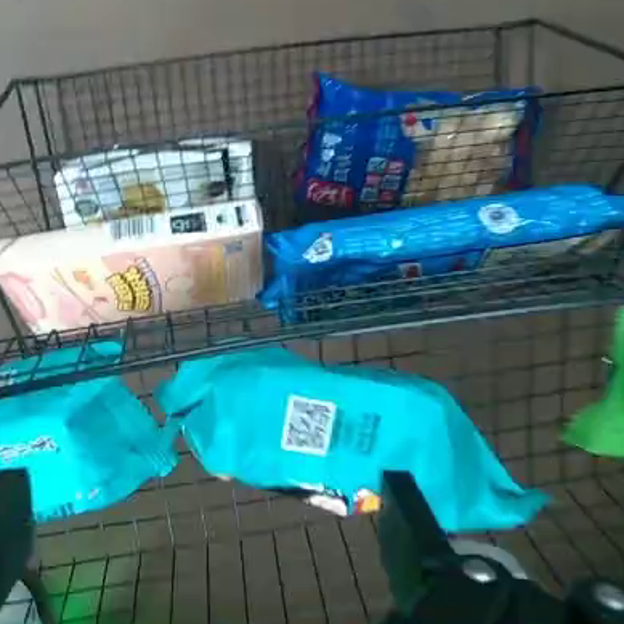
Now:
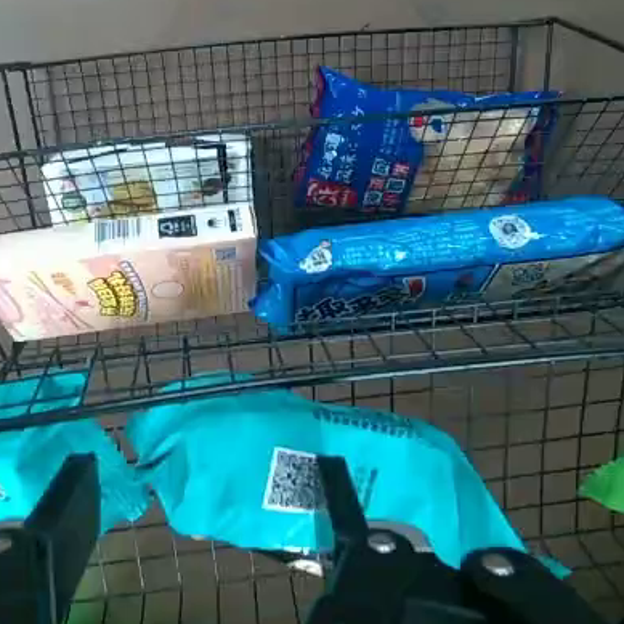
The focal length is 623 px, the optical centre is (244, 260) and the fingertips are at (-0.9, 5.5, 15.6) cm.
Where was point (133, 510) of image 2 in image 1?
[164, 467]
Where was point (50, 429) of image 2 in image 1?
[94, 386]
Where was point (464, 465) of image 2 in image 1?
[457, 413]
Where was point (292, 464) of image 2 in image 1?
[306, 410]
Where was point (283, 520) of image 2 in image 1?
[299, 459]
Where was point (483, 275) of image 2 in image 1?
[474, 259]
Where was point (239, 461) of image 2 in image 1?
[260, 408]
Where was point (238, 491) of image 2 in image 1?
[259, 435]
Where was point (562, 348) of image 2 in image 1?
[538, 301]
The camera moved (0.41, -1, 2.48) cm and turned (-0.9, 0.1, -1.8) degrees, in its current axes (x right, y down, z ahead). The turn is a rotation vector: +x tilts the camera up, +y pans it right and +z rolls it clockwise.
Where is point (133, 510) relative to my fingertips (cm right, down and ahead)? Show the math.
Same point in image 1: (164, 467)
Lens distortion: small
Corrected for the turn = (164, 467) rotated by (0.9, -0.1, 1.8) degrees = (157, 454)
Parallax in y = 454 - 510 = -56 px
Pixels from centre = 454 - 260 = 194 px
Depth = (focal length · move down - pixels from centre · move ahead) / parallax = (623 · (-1) - 194 · 2.48) / (-56) = (-623 - 481.12) / (-56) = -1104.12 / (-56) = 19.7 cm
Right of the camera = (x - centre x) · depth / focal length = (133 - 244) · 19.7 / 623 = -3.5 cm
Down from the camera = (y - centre y) · depth / focal length = (510 - 260) · 19.7 / 623 = 7.9 cm
From the fingertips = (right, down, depth) - fingertips = (-3.5, 7.9, 19.7) - (-0.9, 5.5, 15.6) = (-2.6, 2.4, 4.1) cm
If I closed now, would that point be between the fingertips? no
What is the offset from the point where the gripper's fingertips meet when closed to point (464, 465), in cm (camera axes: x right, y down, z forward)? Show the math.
Same point in image 1: (457, 413)
Lens distortion: small
Corrected for the turn = (457, 413) rotated by (0.9, -0.1, 1.8) degrees = (450, 409)
Parallax in y = 409 - 465 = -56 px
Pixels from centre = 409 - 260 = 149 px
Depth = (focal length · move down - pixels from centre · move ahead) / parallax = (623 · (-1) - 149 · 2.48) / (-56) = (-623 - 369.52) / (-56) = -992.52 / (-56) = 17.7 cm
Right of the camera = (x - centre x) · depth / focal length = (464 - 244) · 17.7 / 623 = 6.3 cm
Down from the camera = (y - centre y) · depth / focal length = (465 - 260) · 17.7 / 623 = 5.8 cm
From the fingertips = (right, down, depth) - fingertips = (6.3, 5.8, 17.7) - (-0.9, 5.5, 15.6) = (7.2, 0.3, 2.1) cm
If I closed now, would that point be between the fingertips? no
